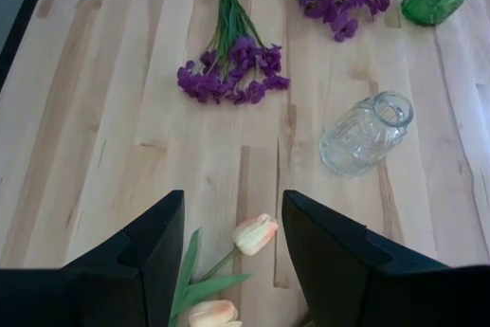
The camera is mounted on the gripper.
Question: you need to point at the long leaf @ (204, 289) - up or down in your camera picture?
Answer: That's a move down.

Question: Which way must you shift to be aligned with the long leaf @ (204, 289): left or right?
Answer: Left, as far as I can tell.

Question: remaining gripper advance to the long leaf @ (204, 289)? Report lengths in cm.
Answer: About 14.0 centimeters, forward only.

